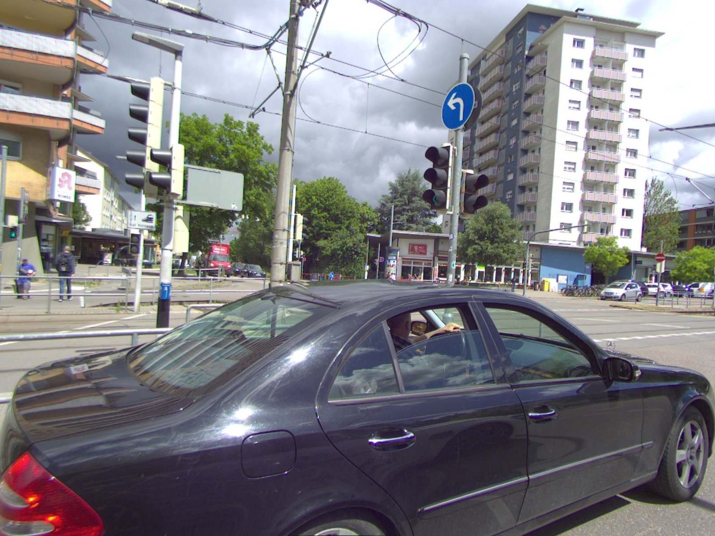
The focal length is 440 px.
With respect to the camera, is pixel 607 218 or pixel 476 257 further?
pixel 607 218

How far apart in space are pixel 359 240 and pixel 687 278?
40635 millimetres

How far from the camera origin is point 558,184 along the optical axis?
62.7m

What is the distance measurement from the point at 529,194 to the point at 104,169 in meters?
71.2

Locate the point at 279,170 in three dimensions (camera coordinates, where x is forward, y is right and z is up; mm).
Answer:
(10093, -1799, 2157)

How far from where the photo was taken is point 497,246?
45708mm

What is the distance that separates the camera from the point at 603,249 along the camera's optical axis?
141ft

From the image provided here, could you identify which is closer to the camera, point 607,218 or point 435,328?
point 435,328

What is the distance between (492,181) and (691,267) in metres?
31.3

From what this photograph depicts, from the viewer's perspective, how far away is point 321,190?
60.8m

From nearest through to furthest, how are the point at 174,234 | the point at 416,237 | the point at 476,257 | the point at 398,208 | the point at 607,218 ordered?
the point at 174,234 → the point at 476,257 → the point at 416,237 → the point at 607,218 → the point at 398,208

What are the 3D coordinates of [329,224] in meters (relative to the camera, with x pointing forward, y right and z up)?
(59.65, -3.85, 5.70)

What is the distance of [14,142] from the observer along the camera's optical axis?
21.5 m

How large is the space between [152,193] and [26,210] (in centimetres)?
2155

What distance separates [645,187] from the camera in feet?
263

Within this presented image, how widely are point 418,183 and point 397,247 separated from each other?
76.9 ft

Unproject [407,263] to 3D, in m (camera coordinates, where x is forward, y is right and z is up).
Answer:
(57.32, 6.46, 0.58)

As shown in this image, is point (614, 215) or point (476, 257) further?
point (614, 215)

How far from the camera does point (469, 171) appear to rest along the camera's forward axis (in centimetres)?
605

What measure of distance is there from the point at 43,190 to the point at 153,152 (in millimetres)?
20491

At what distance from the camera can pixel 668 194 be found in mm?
80977

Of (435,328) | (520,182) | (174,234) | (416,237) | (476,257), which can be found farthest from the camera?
(520,182)

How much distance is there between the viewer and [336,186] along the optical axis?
64.5 metres
